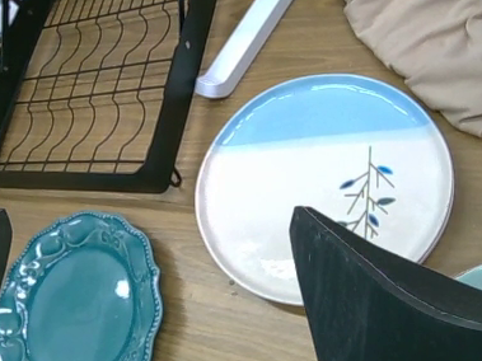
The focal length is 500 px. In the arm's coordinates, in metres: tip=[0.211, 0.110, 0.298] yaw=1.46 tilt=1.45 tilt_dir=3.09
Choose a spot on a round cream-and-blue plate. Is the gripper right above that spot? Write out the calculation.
Round cream-and-blue plate: at (344, 145)
Where the gripper would land: (345, 357)
Gap right in the image ≈ 0.032 m
Gap up in the image ≈ 0.166 m
Image right, in the arm's axes = (cos(yaw), sin(yaw)) = (cos(1.46), sin(1.46)) = (0.111, 0.994)
Image up, in the arm's axes = (-sin(yaw), cos(yaw)) = (-0.994, 0.111)
Move = gap right × image right + gap up × image up = 0.032 × (0.111, 0.994) + 0.166 × (-0.994, 0.111) = (-0.161, 0.050) m
Target = tip + move = (0.211, 0.110) + (-0.161, 0.050) = (0.050, 0.160) m
Distance to move = √((-0.161)² + 0.050²) = 0.169 m
Lined up (within 0.02 m)? 0.169 ≥ 0.02, so no
